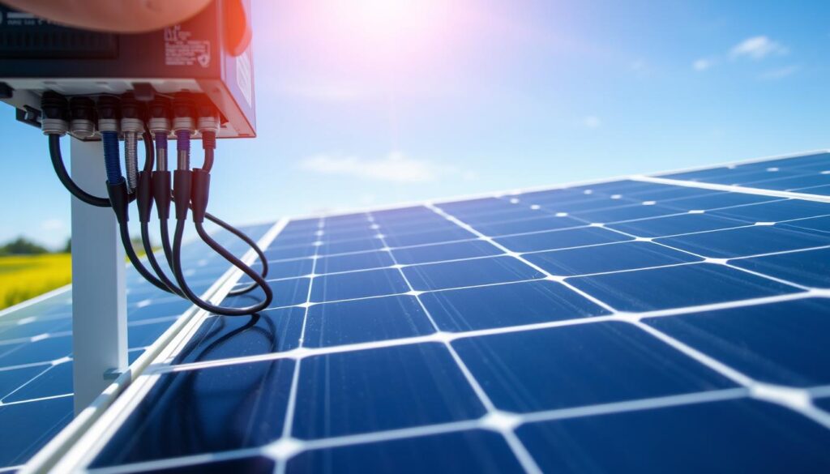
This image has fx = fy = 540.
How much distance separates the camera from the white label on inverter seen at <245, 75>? The depth is 411 millimetres.
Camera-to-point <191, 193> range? Point <191, 193> sits about 391 millimetres away.
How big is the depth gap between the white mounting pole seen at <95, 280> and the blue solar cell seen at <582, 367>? Something like 92 millimetres.
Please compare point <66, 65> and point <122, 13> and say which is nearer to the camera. Should be point <122, 13>.
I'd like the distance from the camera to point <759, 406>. That's 265 millimetres.
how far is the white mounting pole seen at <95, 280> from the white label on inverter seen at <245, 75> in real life I get 191 millimetres.
